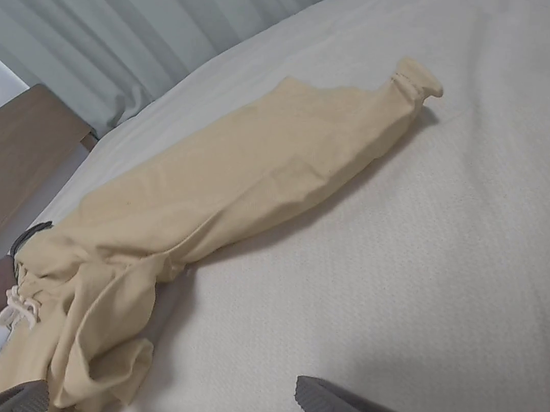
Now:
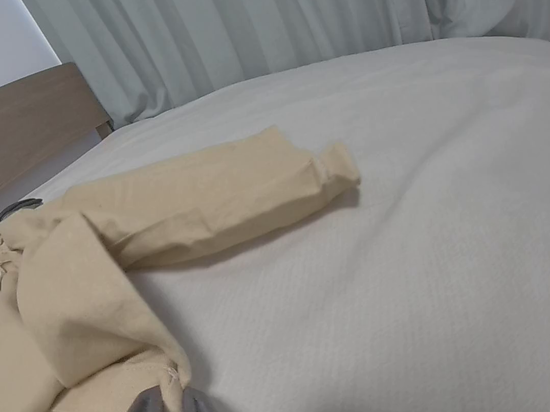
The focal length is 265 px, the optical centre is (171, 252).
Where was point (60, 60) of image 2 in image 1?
[27, 84]
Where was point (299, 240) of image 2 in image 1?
[403, 168]
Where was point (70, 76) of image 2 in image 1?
[41, 97]
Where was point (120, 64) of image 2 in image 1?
[89, 72]
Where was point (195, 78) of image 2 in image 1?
[167, 66]
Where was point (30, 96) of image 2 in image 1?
[8, 127]
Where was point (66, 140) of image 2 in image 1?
[55, 160]
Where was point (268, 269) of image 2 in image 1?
[391, 204]
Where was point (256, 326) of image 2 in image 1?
[418, 266]
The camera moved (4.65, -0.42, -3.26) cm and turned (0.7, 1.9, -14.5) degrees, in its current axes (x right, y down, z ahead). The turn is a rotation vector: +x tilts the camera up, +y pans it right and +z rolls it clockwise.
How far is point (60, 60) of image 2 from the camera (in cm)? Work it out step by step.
In image 1: (27, 84)
Lens distortion: too large to triangulate
Depth by eye ~ 116.9 cm
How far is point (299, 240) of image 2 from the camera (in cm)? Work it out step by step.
In image 1: (403, 168)
Lens distortion: too large to triangulate
Depth by eye ~ 13.6 cm
